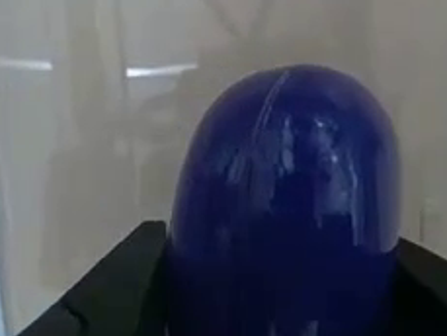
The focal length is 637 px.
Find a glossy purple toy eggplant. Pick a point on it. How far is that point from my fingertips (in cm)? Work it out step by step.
Where the fingertips would meet: pixel (257, 255), depth ≈ 10.9 cm
Glossy purple toy eggplant: pixel (285, 227), depth ≈ 8.2 cm
Forward = object depth - fingertip depth = 8.2 - 10.9 = -2.7 cm
Right of the fingertips ≈ 0.1 cm
Down from the fingertips ≈ -0.8 cm
Distance = √(forward² + right² + down²) = √((-2.7)² + 0.1² + (-0.8)²) = 2.8 cm
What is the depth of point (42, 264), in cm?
13.7
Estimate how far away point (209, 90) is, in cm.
13.1
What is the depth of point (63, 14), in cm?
13.2
